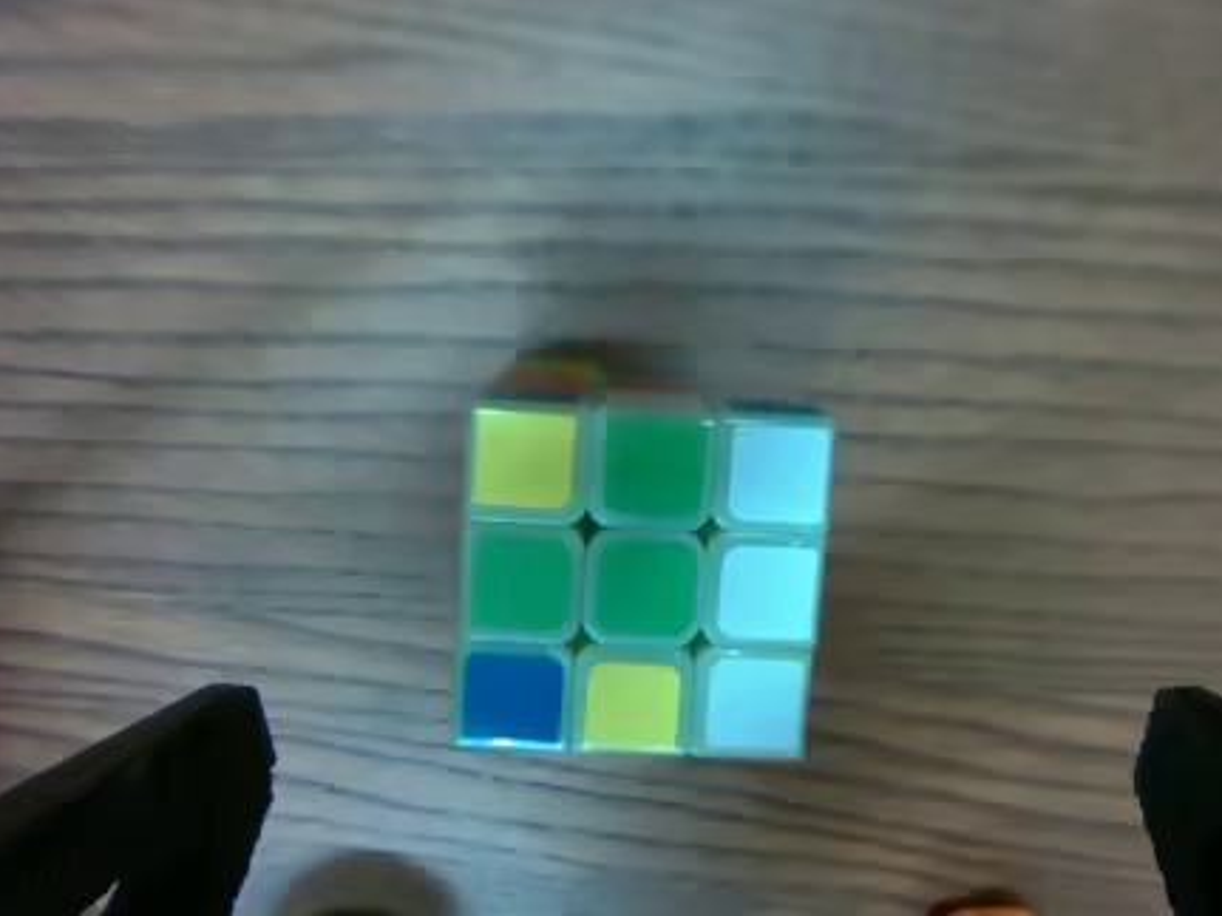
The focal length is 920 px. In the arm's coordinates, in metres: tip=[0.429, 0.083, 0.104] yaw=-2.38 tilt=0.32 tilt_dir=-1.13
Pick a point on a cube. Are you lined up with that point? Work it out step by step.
Cube: at (749, 701)
Where the gripper would land: (657, 583)
Offset right in the picture ≈ 0.015 m
Offset up in the picture ≈ -0.019 m
Picture right, in the arm's axes = (cos(yaw), sin(yaw)) = (cos(-2.38), sin(-2.38)) = (-0.724, -0.690)
Picture up, in the arm's axes = (-sin(yaw), cos(yaw)) = (0.690, -0.724)
Move = offset right × picture right + offset up × picture up = 0.015 × (-0.724, -0.690) + (-0.019) × (0.690, -0.724) = (-0.024, 0.003) m
Target = tip + move = (0.429, 0.083) + (-0.024, 0.003) = (0.405, 0.086) m
Distance to move = √((-0.024)² + 0.003²) = 0.024 m
Lined up (within 0.02 m)? 0.024 ≥ 0.02, so no
